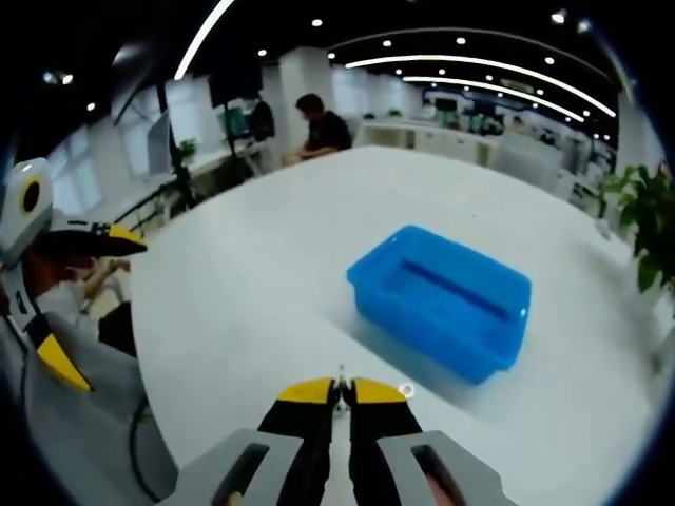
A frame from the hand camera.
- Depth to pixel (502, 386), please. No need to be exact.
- 6 in
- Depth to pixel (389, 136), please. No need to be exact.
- 119 in
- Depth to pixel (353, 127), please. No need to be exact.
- 73 in
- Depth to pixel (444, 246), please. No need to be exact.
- 9 in
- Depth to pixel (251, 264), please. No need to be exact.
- 13 in
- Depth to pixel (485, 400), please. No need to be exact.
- 6 in
